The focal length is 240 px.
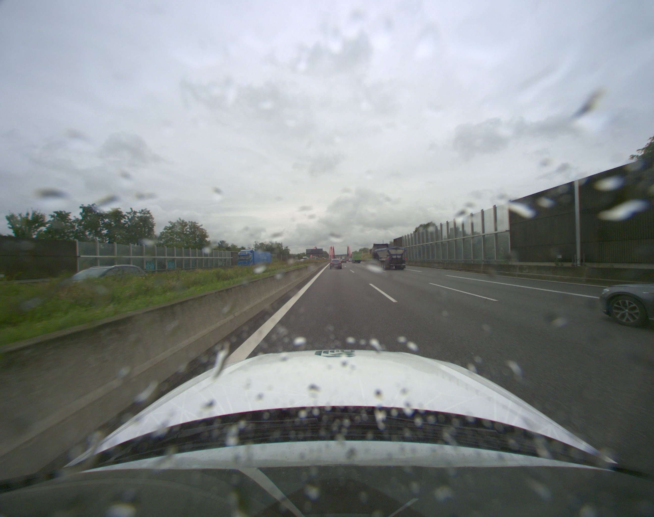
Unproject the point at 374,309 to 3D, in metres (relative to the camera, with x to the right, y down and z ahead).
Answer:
(1.28, 1.52, 7.23)

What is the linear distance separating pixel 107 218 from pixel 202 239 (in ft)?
65.6

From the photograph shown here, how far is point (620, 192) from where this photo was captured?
13.4m

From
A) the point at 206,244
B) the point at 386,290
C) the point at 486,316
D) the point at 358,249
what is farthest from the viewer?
the point at 358,249

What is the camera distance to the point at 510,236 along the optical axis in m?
21.8

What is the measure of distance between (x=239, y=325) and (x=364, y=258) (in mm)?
73959

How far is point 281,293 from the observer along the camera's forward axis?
10.2m

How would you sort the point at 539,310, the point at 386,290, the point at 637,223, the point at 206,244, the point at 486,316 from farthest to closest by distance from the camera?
the point at 206,244, the point at 637,223, the point at 386,290, the point at 539,310, the point at 486,316

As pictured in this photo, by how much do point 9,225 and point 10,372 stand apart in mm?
37716

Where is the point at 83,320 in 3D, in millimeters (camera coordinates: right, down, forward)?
(-2613, 664, 2577)

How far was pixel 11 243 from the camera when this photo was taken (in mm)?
17874

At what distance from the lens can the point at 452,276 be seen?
61.8 ft

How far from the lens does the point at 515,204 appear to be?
21.0m

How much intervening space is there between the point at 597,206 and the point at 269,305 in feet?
64.0

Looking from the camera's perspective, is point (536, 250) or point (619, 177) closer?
point (619, 177)

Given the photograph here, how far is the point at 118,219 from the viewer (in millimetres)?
51526

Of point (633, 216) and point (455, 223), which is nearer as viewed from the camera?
point (633, 216)

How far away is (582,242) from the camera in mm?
14818

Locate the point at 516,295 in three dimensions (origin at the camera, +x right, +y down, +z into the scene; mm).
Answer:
(7133, 1450, 9438)

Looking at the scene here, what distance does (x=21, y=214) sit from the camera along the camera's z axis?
2374 centimetres

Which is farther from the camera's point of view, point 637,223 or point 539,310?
point 637,223

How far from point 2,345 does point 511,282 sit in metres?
17.8

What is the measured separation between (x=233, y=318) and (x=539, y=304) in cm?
896
